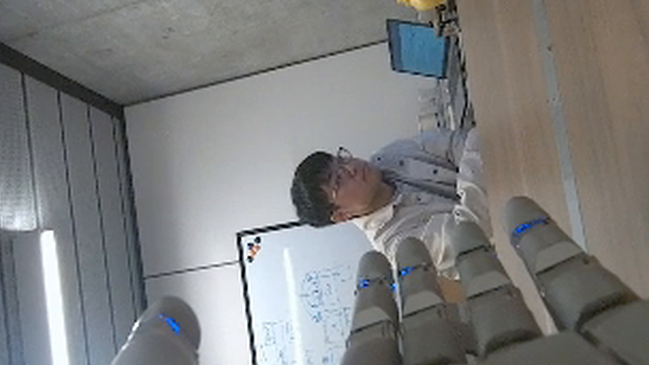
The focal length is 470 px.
Roughly how far is point <178, 101> from point <206, 101> in the actual scene? Use feet.
0.5 ft
From the camera, how far is point <285, 180>? Use feet.
7.9 ft
At what distance from the camera does point <206, 101> appear? Use feet.
8.3 ft
